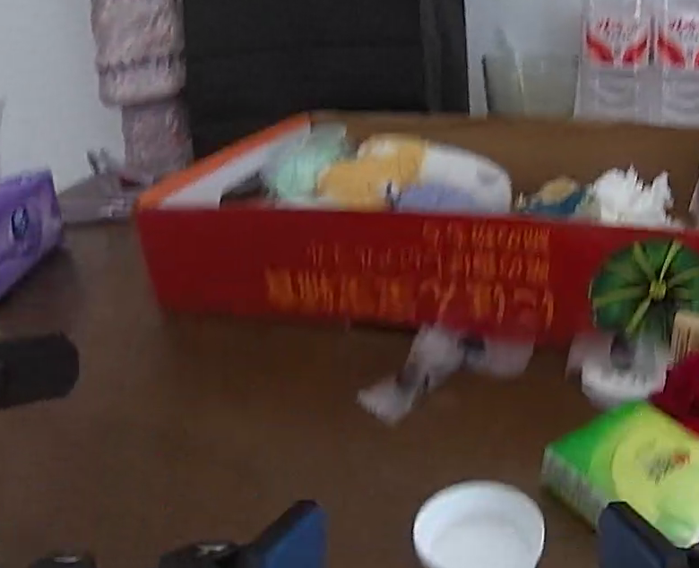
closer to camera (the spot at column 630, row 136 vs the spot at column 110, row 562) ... the spot at column 110, row 562
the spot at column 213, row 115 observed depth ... 637 millimetres
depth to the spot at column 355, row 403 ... 293 millimetres
